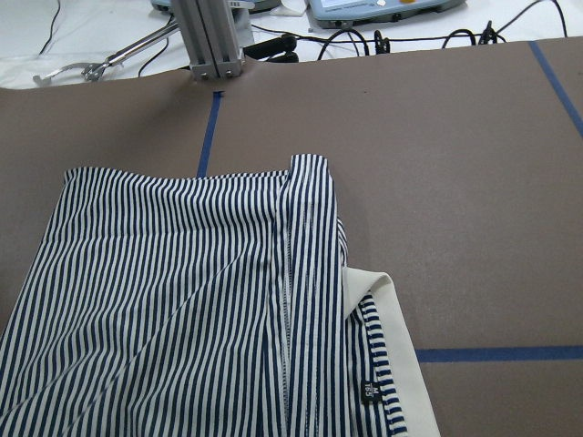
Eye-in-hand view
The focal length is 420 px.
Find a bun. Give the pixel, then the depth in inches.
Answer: I don't see the bun anywhere in the frame.
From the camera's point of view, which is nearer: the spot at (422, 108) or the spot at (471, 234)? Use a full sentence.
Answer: Comparing the spot at (422, 108) and the spot at (471, 234), the smaller distance from the camera belongs to the spot at (471, 234).
